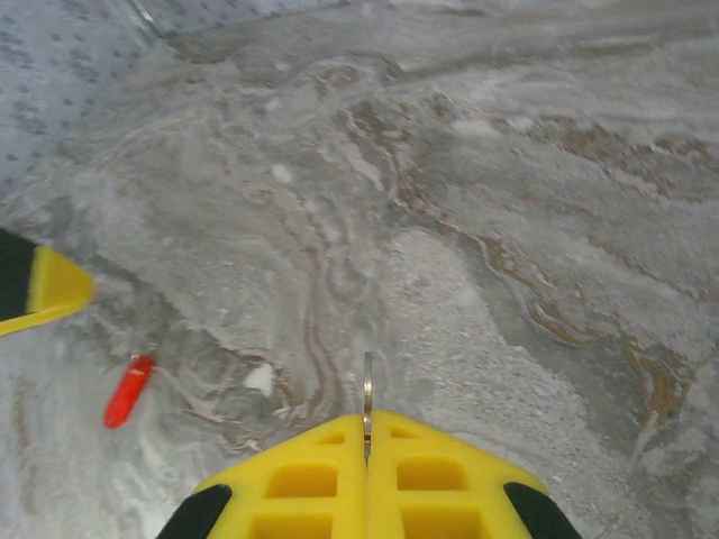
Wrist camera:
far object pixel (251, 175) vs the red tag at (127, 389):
Pixel (251, 175).
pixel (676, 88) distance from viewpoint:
10.3 inches.
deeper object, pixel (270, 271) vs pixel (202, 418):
Pixel (270, 271).
